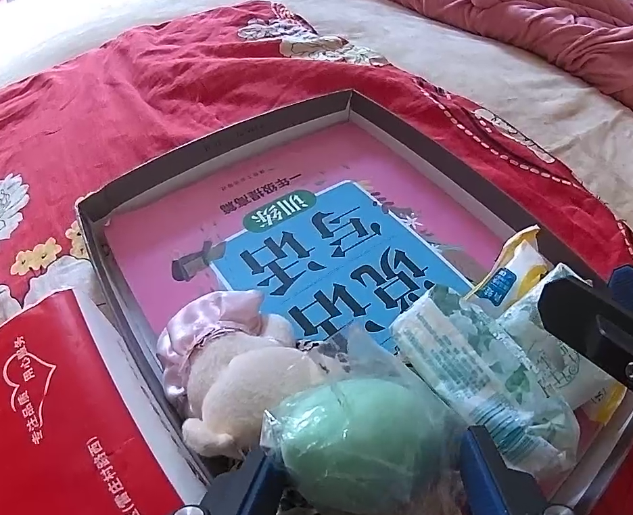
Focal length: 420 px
> Estimate how far from the lens point 417,167 is. In inches, please.
11.7 in
> Say which is nearer to the lens: point 93,93 or point 255,118.
point 255,118
> For point 69,264 and point 40,208, whose distance to the camera is larger?
point 40,208
> Which one's further back, point 533,196 or point 128,478?
point 533,196
> What is the direct line distance between point 417,167 and point 40,208 (inches)?
11.6 in
> Calculate the distance from point 128,478 to point 93,93. In inches, please.
17.2 in
